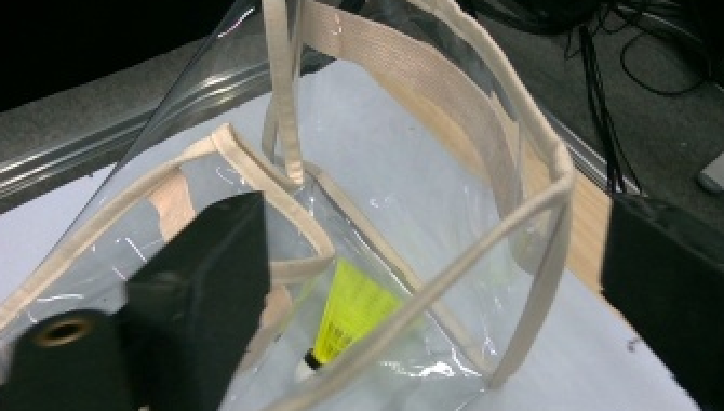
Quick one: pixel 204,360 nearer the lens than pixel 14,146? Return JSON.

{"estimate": true}

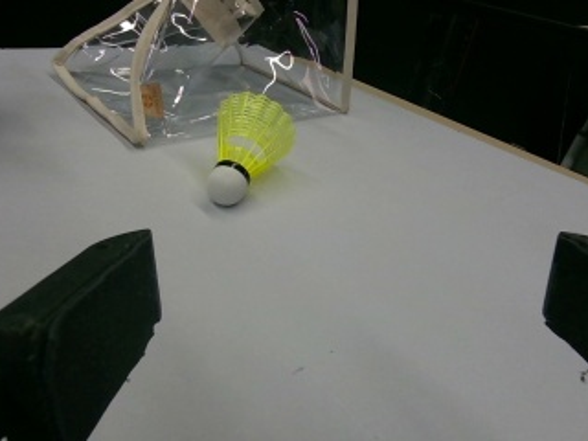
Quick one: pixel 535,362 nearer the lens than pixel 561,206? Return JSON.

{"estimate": true}

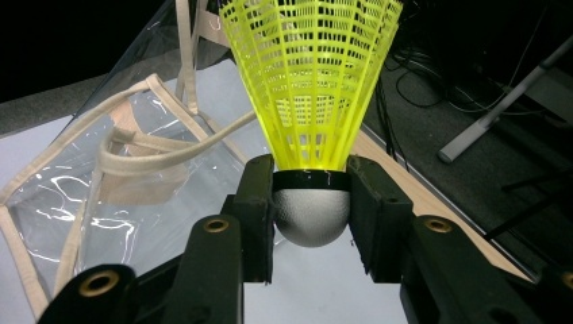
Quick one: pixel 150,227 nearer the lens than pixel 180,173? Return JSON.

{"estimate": false}

